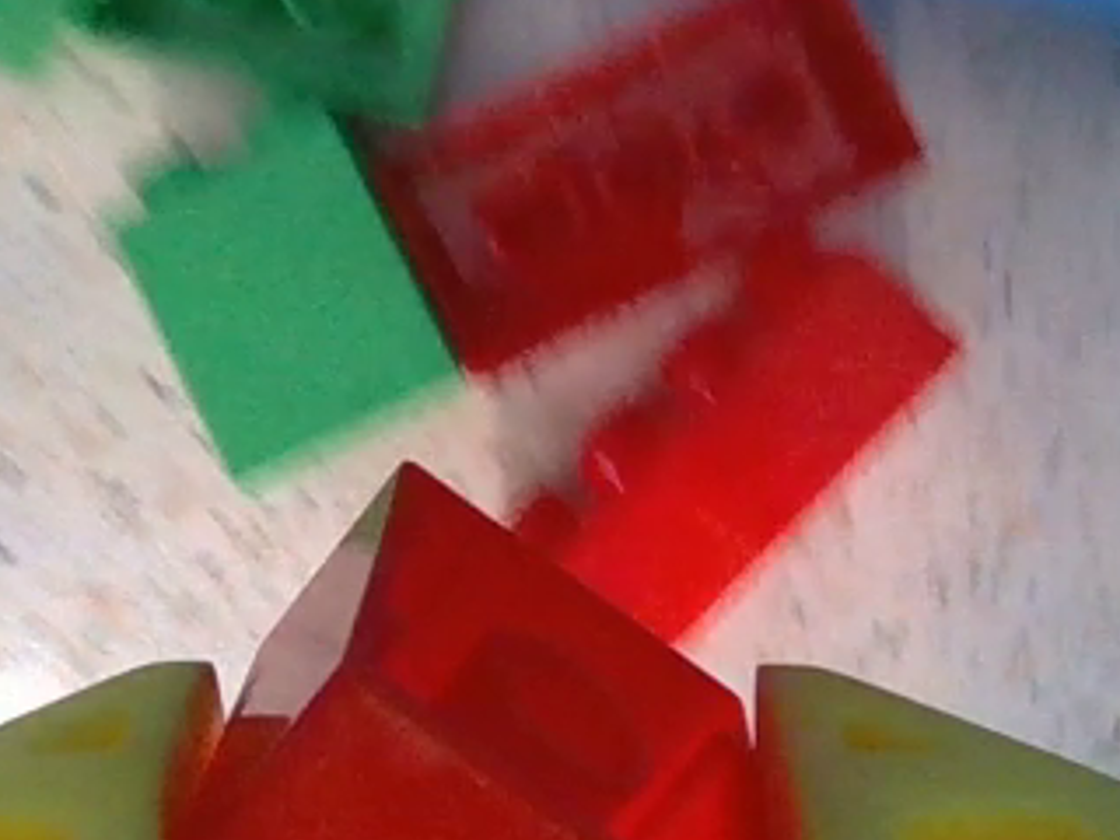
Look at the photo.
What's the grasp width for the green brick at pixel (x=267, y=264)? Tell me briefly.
1.2 in, roughly.
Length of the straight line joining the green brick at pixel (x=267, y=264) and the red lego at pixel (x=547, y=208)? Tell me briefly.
I get 1.4 in.
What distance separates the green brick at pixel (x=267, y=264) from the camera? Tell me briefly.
Its depth is about 6.6 in.
